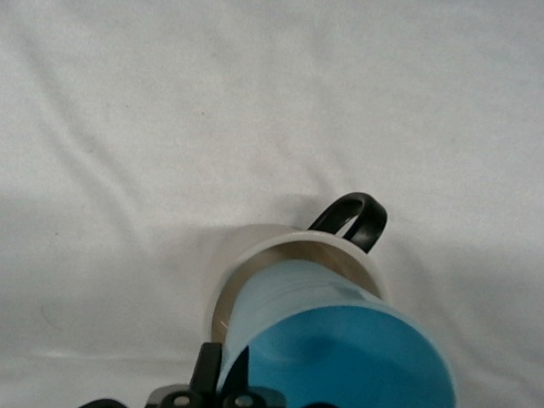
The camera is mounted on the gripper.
pixel of the mug: [265, 254]
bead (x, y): not found
cup position in the image: [348, 369]
